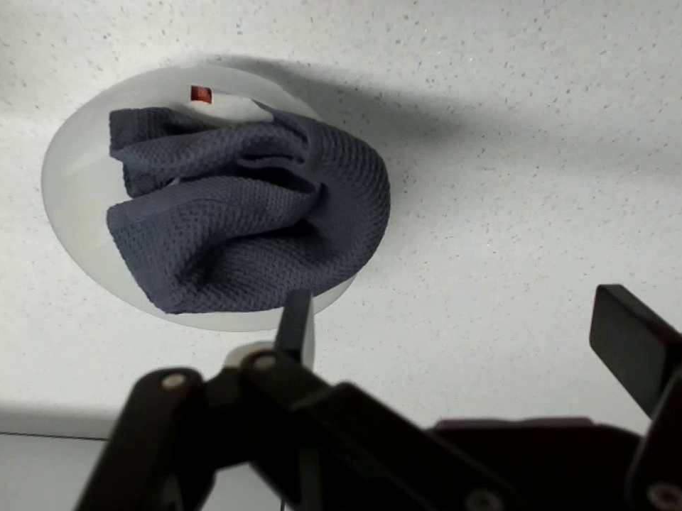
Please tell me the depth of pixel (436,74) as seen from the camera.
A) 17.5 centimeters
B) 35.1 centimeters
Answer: B)
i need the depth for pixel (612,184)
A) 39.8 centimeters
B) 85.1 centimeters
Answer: A)
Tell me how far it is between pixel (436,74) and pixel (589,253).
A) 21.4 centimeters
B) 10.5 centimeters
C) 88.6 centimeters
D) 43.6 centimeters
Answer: A)
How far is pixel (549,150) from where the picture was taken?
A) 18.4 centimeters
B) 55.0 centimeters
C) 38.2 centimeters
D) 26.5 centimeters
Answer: C)
